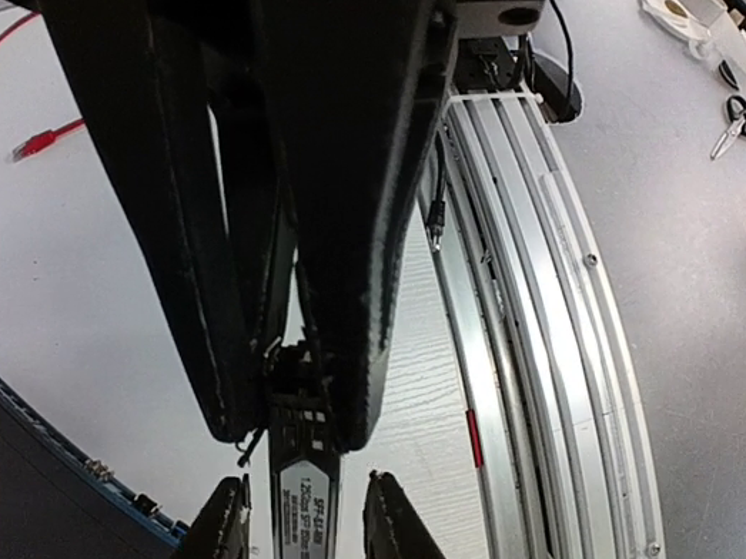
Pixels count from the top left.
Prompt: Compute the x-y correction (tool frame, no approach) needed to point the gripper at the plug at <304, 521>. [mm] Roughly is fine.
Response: 0 mm to the left, 5 mm down

